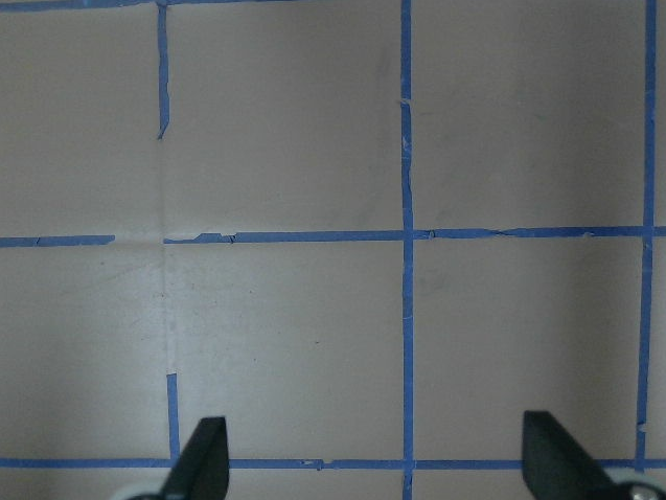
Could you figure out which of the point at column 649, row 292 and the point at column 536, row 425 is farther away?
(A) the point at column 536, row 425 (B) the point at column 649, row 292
(B) the point at column 649, row 292

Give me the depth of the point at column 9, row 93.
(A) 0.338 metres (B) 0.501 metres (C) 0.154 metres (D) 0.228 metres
(B) 0.501 metres

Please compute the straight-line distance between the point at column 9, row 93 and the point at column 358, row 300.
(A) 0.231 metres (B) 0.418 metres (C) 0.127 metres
(B) 0.418 metres

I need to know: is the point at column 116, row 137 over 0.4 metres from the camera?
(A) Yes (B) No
(A) Yes

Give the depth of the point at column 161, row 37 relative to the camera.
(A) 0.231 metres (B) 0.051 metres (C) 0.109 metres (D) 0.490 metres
(D) 0.490 metres

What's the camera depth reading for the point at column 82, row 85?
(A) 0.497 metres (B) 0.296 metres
(A) 0.497 metres

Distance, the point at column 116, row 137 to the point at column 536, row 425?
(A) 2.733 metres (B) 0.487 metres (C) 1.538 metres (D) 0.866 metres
(B) 0.487 metres

